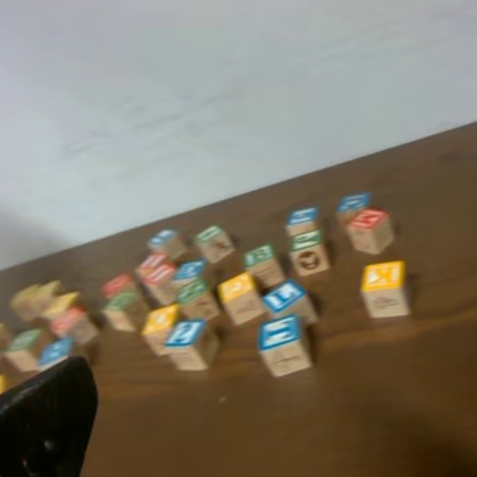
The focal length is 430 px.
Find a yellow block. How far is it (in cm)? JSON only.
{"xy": [383, 273], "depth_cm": 33.1}
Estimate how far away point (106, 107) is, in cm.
58.6
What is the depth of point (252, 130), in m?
0.597
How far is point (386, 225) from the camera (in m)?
0.406
